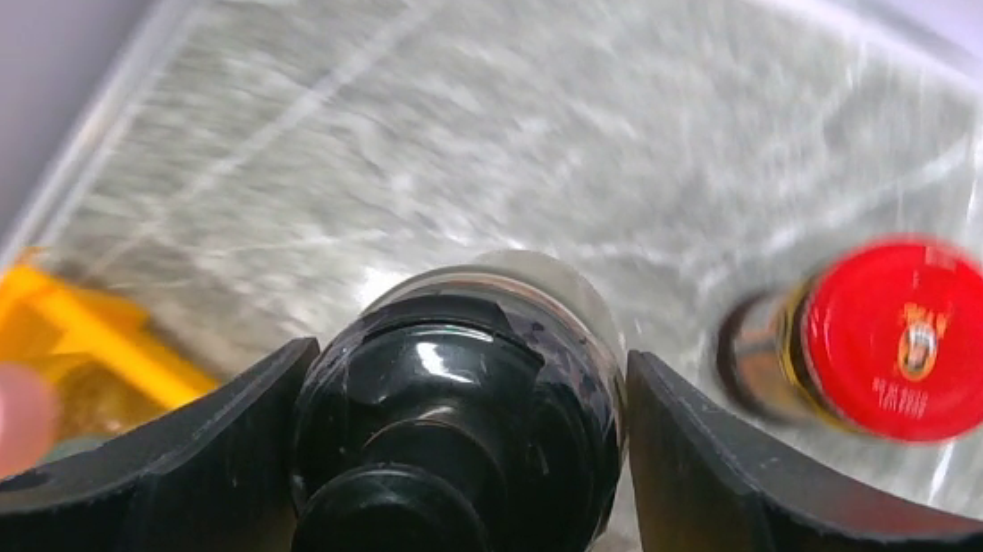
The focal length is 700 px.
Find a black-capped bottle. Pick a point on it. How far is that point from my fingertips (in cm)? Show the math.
Where the fingertips would meet: pixel (477, 362), depth ≈ 14.9 cm
Black-capped bottle: pixel (456, 456), depth ≈ 9.5 cm
Forward = object depth − fingertip depth = 9.5 − 14.9 = -5.4 cm
Right of the fingertips ≈ -0.1 cm
Down from the fingertips ≈ 0.6 cm
Straight-line distance = √(forward² + right² + down²) = √((-5.4)² + (-0.1)² + 0.6²) = 5.4 cm
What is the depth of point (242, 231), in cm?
37.3
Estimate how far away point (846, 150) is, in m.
0.367
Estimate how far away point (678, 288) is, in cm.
35.9
